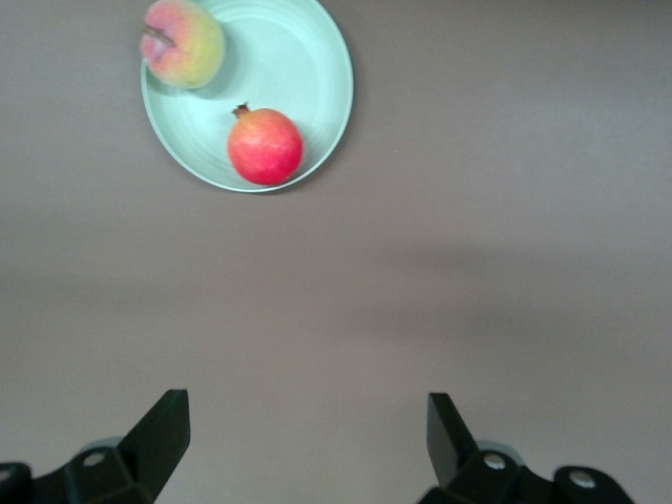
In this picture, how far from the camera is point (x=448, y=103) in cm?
46.9
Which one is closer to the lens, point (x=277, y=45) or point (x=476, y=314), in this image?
point (x=277, y=45)
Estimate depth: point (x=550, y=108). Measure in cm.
47.2
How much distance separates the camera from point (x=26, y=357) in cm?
53.1
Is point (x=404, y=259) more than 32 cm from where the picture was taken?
Yes
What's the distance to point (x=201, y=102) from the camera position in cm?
46.3
